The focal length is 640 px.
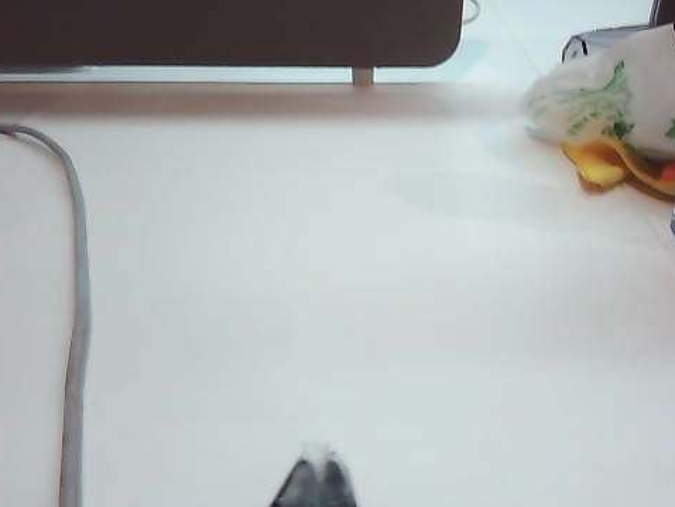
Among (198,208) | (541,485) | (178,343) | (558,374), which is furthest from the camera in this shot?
(198,208)

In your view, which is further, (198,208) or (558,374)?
(198,208)

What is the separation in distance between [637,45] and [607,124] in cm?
6.4

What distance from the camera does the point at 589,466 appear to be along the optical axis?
273mm

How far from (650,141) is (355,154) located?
0.231 metres

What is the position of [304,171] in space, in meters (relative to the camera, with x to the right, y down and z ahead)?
(-0.027, -0.066, 0.519)

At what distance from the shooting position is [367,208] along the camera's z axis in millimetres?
465

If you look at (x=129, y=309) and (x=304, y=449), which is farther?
(x=129, y=309)

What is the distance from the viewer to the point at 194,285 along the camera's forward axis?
1.281ft

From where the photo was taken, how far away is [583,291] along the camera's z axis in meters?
0.375

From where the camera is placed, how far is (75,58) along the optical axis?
68.1cm

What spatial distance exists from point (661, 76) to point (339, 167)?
24.9cm

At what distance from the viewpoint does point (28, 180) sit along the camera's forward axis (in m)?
0.511

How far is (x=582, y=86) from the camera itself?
1.646 ft

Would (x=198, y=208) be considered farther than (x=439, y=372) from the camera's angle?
Yes

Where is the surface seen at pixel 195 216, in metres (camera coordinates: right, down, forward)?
(-0.100, -0.026, 0.460)

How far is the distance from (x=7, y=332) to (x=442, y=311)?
0.236 meters

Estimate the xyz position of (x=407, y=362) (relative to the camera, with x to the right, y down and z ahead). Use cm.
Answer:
(3.6, 5.6, 33.0)

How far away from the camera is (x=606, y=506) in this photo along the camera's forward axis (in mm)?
257

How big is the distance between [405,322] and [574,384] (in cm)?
9.3

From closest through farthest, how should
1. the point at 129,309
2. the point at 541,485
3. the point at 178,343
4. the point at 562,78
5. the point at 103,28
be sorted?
1. the point at 541,485
2. the point at 178,343
3. the point at 129,309
4. the point at 562,78
5. the point at 103,28

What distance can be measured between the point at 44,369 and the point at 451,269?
23.1 centimetres

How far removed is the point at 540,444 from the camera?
284 mm
